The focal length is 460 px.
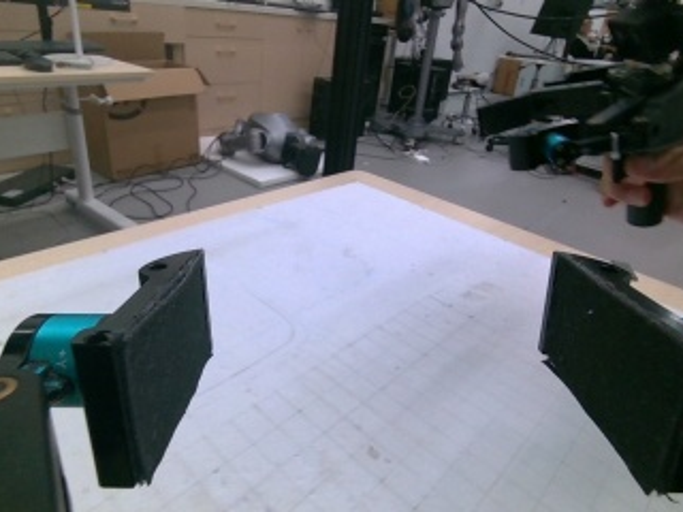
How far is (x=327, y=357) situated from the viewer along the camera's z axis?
363 millimetres

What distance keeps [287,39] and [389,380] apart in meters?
3.410

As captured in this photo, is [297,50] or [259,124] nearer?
[259,124]

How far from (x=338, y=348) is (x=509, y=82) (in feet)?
13.264

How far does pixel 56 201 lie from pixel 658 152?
2333 mm

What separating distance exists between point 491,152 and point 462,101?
33.32 inches

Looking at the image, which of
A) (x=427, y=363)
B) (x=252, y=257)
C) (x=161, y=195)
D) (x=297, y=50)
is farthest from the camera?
(x=297, y=50)

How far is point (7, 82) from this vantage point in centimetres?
118.9

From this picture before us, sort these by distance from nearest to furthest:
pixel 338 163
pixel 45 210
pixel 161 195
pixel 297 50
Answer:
1. pixel 338 163
2. pixel 45 210
3. pixel 161 195
4. pixel 297 50

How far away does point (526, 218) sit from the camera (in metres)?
2.492

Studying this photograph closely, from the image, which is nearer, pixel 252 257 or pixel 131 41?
pixel 252 257

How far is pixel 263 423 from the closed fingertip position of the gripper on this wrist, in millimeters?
220

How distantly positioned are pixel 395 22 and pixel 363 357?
3908 mm

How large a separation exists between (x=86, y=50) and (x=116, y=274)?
5.466 ft

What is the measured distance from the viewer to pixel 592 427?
329mm

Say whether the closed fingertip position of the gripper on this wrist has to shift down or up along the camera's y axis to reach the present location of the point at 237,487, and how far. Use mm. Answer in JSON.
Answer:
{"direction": "down", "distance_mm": 123}

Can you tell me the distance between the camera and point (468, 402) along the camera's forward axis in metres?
0.337

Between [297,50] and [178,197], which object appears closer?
[178,197]

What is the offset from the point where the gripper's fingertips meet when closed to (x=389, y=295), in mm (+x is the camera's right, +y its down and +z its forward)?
(39, 31, 338)

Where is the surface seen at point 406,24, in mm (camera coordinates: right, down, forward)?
(501, -1794, 3589)

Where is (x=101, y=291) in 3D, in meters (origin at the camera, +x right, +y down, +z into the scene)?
(-0.215, 0.032, 0.408)

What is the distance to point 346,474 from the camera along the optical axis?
0.898 feet

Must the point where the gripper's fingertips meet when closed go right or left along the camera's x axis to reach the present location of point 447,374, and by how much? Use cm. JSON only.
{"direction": "right", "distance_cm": 7.5}

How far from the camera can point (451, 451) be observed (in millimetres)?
298

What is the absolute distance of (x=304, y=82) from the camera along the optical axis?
11.754 ft

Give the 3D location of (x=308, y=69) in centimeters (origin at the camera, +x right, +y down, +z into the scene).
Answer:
(-25.8, -143.7, 355.7)

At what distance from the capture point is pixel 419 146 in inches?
140.80
